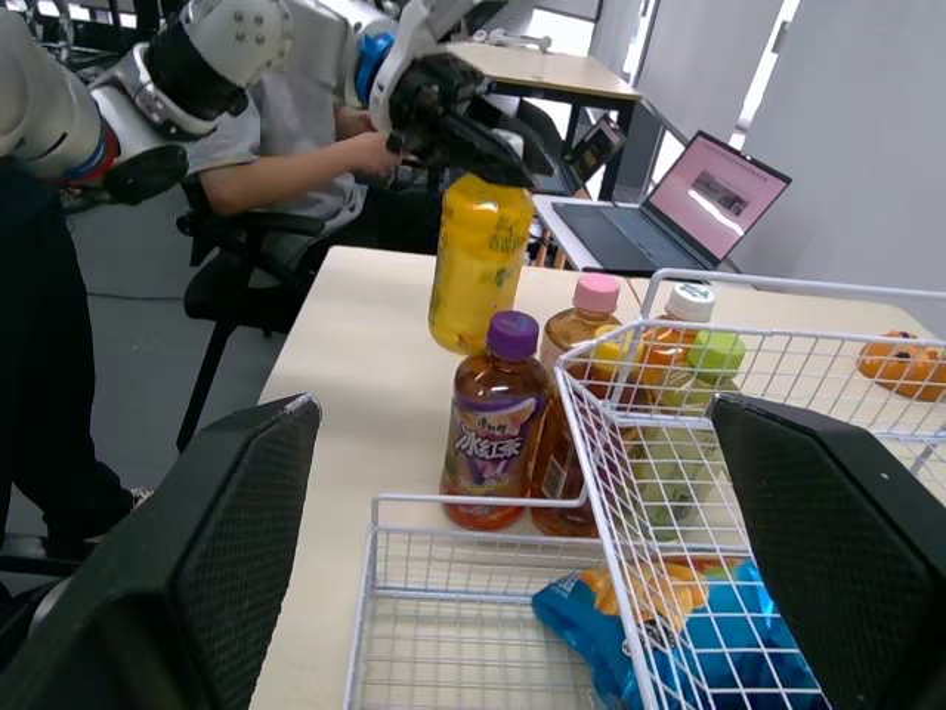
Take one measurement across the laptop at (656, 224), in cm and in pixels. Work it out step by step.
Actual size ≈ 35.2 cm
Edge pixels: (595, 256), (770, 167)
Apparent size = √((770 - 595)² + (256 - 167)²) = 196 px
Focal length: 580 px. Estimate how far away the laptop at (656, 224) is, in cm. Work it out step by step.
Depth = focal length · actual size / apparent size = 580 · 35.2 / 196 = 104.2 cm
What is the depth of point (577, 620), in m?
0.29
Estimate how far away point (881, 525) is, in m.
0.06
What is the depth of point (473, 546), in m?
0.38
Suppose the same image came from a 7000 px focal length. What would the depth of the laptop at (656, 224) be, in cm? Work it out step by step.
Depth = focal length · actual size / apparent size = 7000 · 35.2 / 196 = 1257.1 cm
